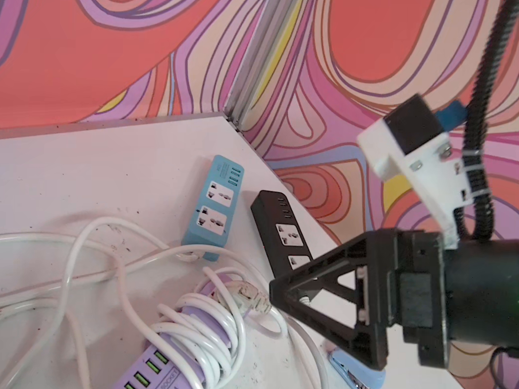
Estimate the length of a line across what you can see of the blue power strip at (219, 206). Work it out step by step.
Real size ≈ 5.1 cm
Opposite edges: (198, 198), (234, 212)
Size in the image = √((234 − 198)² + (212 − 198)²) = 39 px
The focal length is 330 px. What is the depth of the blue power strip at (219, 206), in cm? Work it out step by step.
Distance from the camera = focal length × real size / size in the image = 330 × 5.1 / 39 = 43.2 cm
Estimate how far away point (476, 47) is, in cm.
40.2
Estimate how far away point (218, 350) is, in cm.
26.3
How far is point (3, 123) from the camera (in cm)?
40.8
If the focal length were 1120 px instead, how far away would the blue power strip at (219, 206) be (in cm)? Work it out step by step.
Distance from the camera = focal length × real size / size in the image = 1120 × 5.1 / 39 = 146.5 cm
